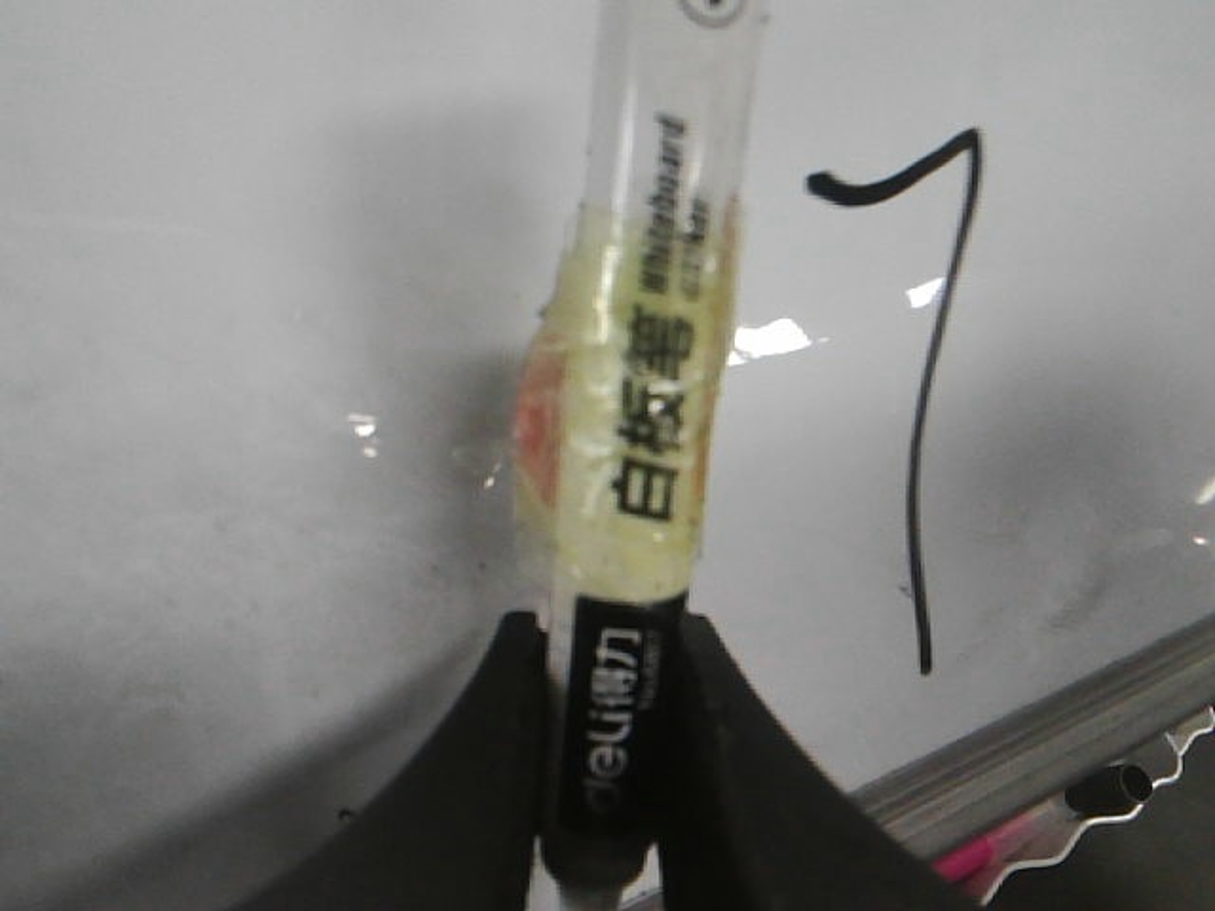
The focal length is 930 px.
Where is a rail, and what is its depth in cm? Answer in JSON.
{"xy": [1064, 731], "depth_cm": 20.4}
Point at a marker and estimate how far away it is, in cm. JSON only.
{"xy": [635, 418], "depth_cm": 8.6}
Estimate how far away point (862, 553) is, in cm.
17.4
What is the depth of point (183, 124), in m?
0.118
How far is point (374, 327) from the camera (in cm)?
13.0
